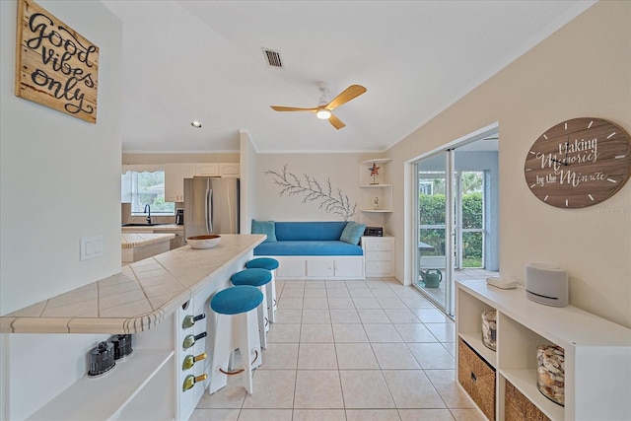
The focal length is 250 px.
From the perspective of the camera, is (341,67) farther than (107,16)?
Yes

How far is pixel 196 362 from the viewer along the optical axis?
64.6 inches

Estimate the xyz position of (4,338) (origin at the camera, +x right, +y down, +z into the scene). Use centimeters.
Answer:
(-109, 45, 87)

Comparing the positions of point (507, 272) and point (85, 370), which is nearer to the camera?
point (85, 370)

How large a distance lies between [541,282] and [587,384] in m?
0.55

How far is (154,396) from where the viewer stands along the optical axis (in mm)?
1367

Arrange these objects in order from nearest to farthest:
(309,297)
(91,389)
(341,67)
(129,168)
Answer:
(91,389) → (341,67) → (309,297) → (129,168)

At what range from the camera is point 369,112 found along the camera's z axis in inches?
138

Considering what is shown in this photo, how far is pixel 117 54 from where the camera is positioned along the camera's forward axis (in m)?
1.45

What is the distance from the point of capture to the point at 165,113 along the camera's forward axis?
13.2ft

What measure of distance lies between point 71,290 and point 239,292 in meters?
0.92

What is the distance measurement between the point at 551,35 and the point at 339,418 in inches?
108

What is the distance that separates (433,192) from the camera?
11.3 feet

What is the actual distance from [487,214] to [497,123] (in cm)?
282

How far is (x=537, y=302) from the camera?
142 centimetres

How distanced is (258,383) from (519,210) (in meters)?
2.32

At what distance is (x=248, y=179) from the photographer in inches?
176

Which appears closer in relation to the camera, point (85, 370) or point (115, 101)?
point (85, 370)

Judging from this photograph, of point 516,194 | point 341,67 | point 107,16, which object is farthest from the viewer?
point 341,67

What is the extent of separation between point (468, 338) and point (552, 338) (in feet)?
2.62

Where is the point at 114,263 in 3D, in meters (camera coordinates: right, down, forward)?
(-1.14, 0.30, 1.40)

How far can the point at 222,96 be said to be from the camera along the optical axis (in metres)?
3.54

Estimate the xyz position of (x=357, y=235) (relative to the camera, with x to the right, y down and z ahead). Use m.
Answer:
(0.79, 0.47, 4.68)
